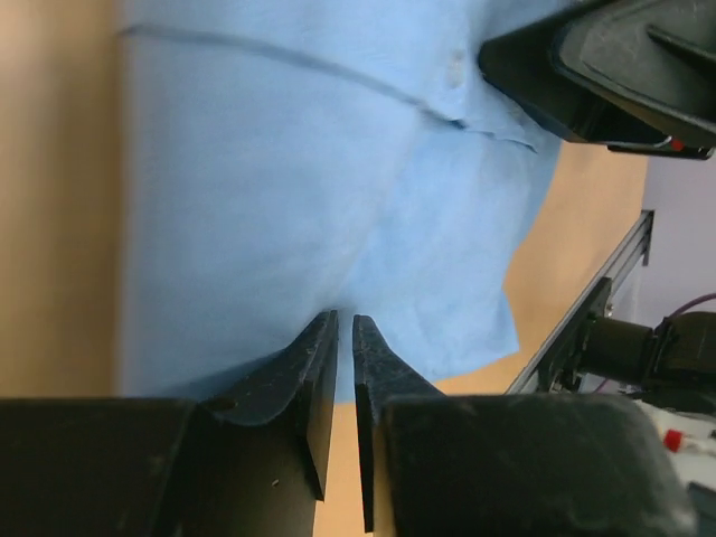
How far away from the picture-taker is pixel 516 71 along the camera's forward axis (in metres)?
0.186

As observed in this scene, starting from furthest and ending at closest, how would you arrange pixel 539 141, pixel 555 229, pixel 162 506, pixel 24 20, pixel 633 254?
1. pixel 633 254
2. pixel 555 229
3. pixel 539 141
4. pixel 24 20
5. pixel 162 506

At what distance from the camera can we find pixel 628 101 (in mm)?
155

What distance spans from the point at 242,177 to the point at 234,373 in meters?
0.055

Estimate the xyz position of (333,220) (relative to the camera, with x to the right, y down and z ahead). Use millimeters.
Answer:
(-9, -17, 138)

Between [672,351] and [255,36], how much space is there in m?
0.432

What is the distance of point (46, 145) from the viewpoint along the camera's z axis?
0.093 meters

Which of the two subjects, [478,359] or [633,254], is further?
[633,254]

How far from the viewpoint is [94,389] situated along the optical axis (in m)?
0.111

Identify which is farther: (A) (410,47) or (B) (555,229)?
(B) (555,229)

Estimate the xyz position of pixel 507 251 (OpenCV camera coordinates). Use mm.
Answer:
(81, -13, 241)

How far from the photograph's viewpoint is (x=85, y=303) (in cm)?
10.5

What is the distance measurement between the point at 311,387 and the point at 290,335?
45mm

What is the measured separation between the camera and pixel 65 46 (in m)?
0.092

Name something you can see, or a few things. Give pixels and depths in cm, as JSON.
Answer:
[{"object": "shirt", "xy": [314, 190], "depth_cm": 13.1}]

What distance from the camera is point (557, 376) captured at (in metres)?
0.416

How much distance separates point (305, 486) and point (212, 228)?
0.066 m

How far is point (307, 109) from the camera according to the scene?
4.78 inches
